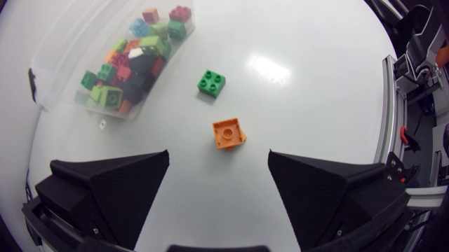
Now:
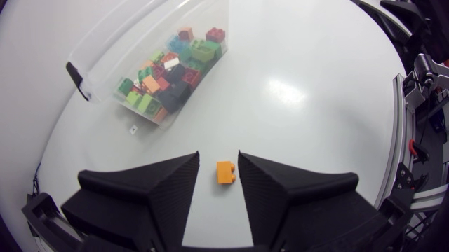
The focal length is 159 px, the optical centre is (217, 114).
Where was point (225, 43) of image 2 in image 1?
[191, 21]
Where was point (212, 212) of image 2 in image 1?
[188, 206]
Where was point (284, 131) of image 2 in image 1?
[259, 116]
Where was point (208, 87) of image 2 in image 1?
[174, 70]
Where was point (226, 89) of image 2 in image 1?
[194, 71]
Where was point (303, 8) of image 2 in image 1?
out of view
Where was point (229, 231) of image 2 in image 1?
[207, 225]
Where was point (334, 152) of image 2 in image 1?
[317, 137]
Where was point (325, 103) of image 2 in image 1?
[306, 83]
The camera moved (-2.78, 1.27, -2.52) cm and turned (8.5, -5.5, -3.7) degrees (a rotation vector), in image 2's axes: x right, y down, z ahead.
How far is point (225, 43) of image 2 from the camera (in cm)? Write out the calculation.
Match in image 1: (191, 21)
Lens distortion: too large to triangulate
Estimated depth: about 31.2 cm
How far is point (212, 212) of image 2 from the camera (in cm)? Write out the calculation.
Match in image 1: (188, 206)
Lens distortion: too large to triangulate
Estimated depth: about 21.3 cm
